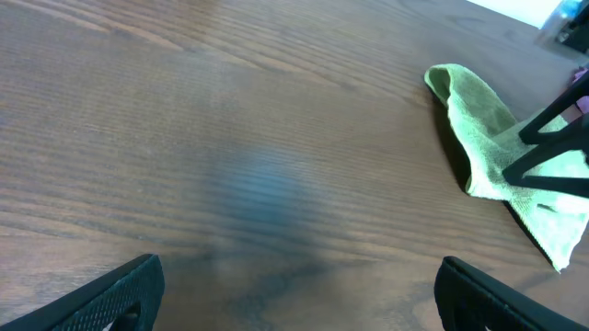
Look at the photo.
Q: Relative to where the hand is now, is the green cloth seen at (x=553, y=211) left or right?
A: I'm going with right.
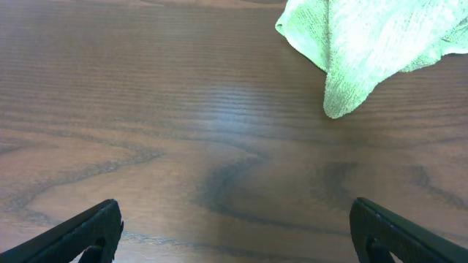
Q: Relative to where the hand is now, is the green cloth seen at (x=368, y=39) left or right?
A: I'm going with right.
